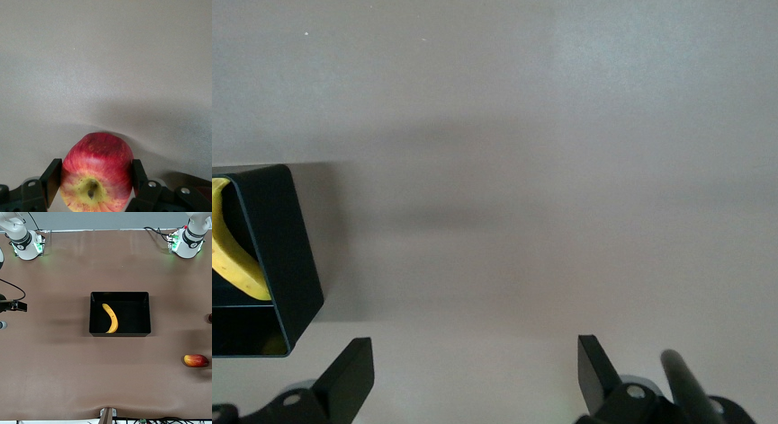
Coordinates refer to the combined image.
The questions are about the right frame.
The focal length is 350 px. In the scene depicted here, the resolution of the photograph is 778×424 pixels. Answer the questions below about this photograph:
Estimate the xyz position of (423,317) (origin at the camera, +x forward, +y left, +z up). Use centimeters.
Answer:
(53.4, 10.9, -16.3)

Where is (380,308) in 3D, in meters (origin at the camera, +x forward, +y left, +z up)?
(0.535, 0.176, -0.149)

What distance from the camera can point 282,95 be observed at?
439 millimetres

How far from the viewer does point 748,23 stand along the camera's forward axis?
0.373 metres

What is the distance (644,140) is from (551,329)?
0.301 metres

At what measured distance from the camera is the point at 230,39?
422mm

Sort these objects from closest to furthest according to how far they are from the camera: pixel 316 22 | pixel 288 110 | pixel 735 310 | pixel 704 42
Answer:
pixel 704 42 < pixel 316 22 < pixel 288 110 < pixel 735 310

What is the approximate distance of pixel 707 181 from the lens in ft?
1.413

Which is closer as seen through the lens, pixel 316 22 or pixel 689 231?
pixel 316 22

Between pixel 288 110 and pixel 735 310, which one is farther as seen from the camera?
pixel 735 310

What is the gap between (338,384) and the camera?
0.385 feet

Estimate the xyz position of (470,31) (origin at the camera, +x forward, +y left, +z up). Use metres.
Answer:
(0.398, 0.028, 0.206)

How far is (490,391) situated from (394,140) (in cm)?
42.7

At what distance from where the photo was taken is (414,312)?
533 mm

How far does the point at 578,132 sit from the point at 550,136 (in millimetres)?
33

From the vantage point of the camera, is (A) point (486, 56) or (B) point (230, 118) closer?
(A) point (486, 56)

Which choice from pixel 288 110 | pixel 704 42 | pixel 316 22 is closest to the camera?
pixel 704 42

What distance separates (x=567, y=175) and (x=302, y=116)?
34.8 centimetres

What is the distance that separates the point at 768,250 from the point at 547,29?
1.320 feet

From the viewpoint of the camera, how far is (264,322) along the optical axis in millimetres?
508

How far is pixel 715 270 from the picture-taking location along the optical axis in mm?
468

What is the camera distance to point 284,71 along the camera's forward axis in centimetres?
42.9

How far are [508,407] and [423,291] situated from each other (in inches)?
10.14
